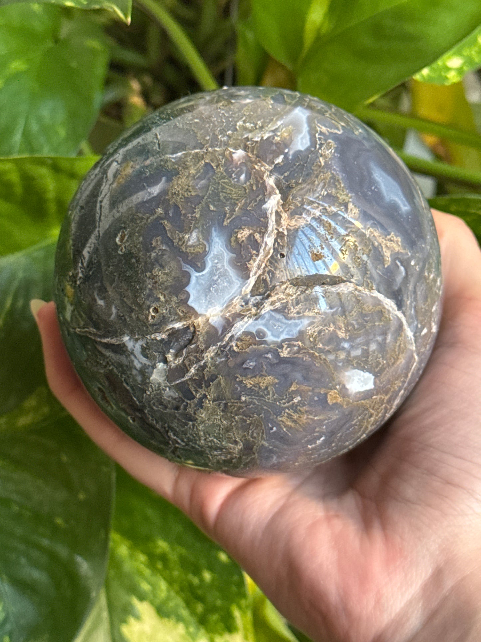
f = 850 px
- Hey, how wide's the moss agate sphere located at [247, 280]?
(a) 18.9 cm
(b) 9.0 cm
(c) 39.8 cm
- b
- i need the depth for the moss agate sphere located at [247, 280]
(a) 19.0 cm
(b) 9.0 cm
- a
